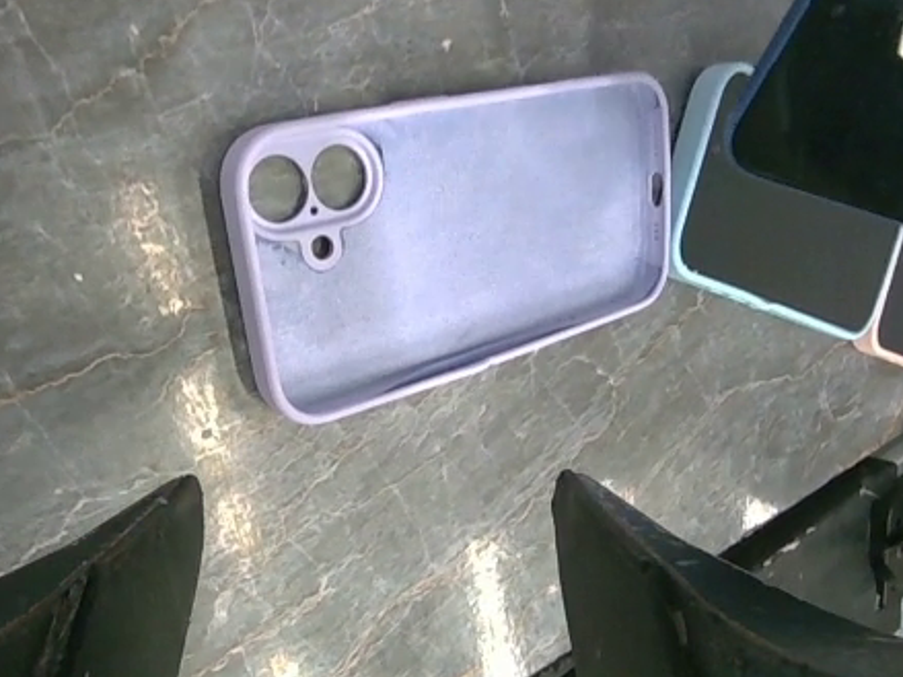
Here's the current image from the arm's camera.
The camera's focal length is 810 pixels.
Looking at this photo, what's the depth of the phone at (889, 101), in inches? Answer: 7.1 inches
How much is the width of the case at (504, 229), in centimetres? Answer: 7.7 centimetres
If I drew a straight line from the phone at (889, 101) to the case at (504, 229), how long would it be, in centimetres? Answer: 10.2 centimetres
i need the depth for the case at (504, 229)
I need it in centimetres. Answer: 24.4 centimetres
